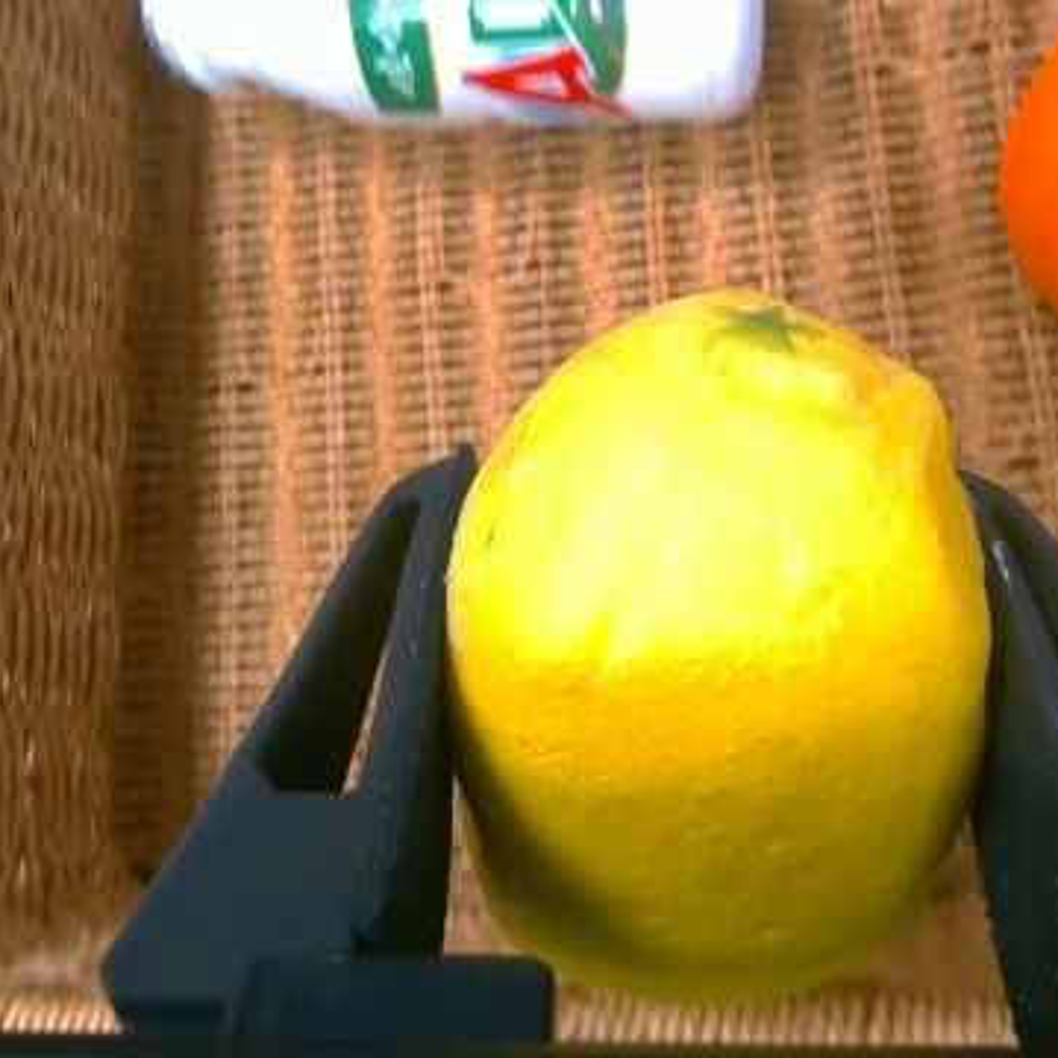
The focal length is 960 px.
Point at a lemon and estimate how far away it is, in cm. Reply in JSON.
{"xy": [721, 618], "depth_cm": 9.1}
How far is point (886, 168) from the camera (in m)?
0.235
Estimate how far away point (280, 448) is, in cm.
25.2
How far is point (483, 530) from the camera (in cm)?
10.4
